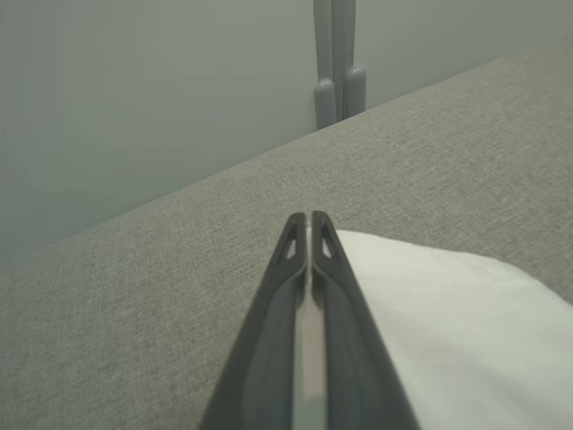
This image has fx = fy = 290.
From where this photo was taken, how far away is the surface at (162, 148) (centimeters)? The surface at (162, 148) sits about 44.3 cm away.
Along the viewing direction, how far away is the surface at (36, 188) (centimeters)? Estimated at 41.8 cm.
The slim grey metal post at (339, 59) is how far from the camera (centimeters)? Roughly 46.6 cm from the viewpoint.
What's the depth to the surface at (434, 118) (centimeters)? The depth is 23.3 cm.
